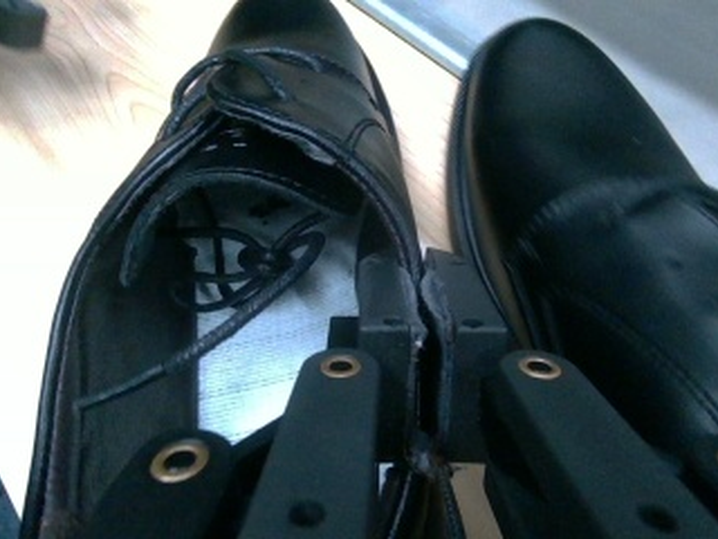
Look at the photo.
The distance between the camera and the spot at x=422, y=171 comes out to 241 mm.
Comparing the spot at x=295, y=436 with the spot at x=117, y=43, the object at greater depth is the spot at x=117, y=43.
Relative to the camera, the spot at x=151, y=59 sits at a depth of 275 mm.
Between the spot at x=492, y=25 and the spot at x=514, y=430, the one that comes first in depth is the spot at x=514, y=430.
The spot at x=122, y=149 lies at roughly 245 mm from the camera.
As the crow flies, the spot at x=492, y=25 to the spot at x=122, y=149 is 220 mm.
